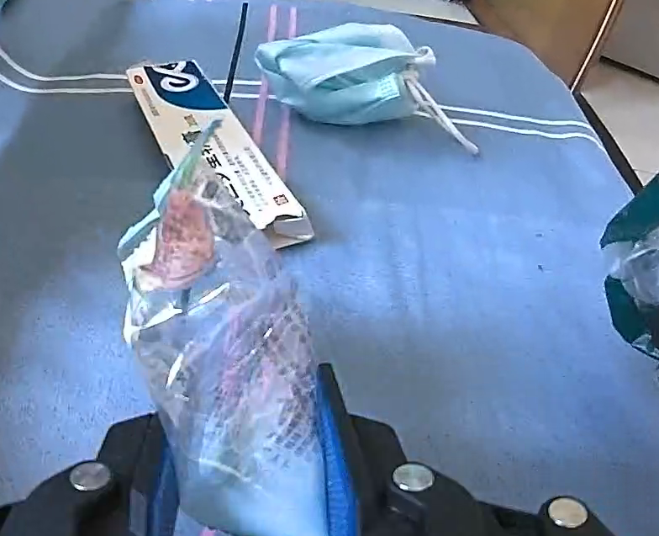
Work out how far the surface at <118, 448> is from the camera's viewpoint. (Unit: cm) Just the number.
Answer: 8.2
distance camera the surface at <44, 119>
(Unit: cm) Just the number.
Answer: 24.2
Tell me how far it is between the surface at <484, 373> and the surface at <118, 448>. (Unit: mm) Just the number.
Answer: 155
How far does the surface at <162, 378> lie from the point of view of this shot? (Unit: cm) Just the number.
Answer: 10.1
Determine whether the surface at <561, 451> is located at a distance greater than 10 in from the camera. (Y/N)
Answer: N.
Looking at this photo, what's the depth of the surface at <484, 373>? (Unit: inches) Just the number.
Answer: 7.9
